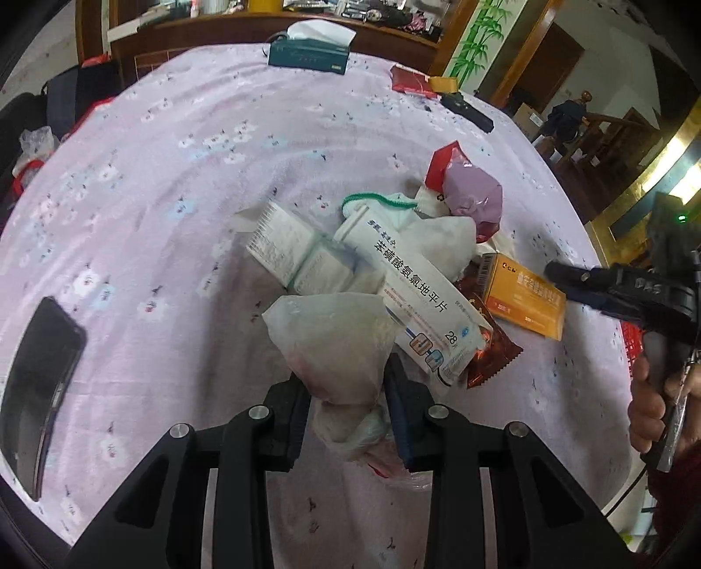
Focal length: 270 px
Measured from the camera, the point at x=524, y=273 is 183 millimetres away.
The camera sees the point at x=390, y=90 at a depth of 381 millimetres.
The point at x=544, y=413 lies at roughly 172 millimetres from the camera.
From the point at x=544, y=413 to the point at x=476, y=383 it is 99 millimetres.
From the viewpoint of this photo, the point at x=493, y=240 is 209 millimetres away.
Between the point at x=476, y=383 and the point at x=330, y=509, the one that comes first in depth is the point at x=330, y=509.
